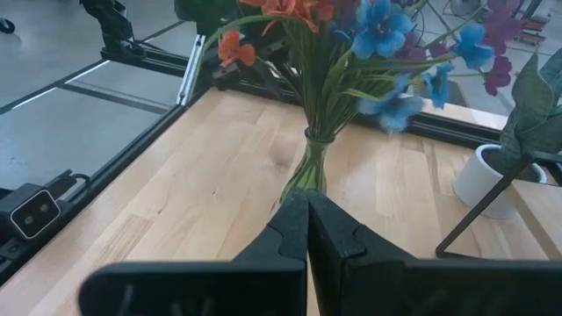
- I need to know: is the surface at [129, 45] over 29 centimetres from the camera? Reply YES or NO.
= YES
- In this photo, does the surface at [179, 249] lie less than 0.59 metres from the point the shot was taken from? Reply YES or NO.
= YES
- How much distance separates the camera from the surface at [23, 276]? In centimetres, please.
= 29.6
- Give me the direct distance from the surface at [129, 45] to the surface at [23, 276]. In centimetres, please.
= 54.2
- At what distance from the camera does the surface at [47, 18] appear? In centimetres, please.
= 289.0
